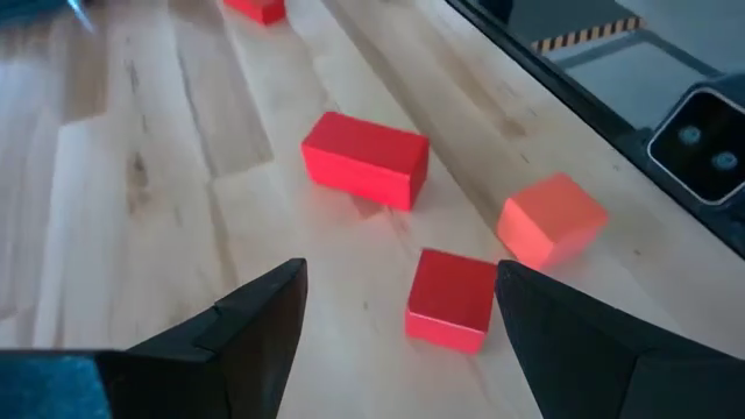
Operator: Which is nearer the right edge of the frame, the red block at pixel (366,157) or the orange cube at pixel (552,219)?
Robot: the orange cube
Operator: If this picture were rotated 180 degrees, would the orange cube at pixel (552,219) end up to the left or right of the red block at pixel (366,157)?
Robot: left
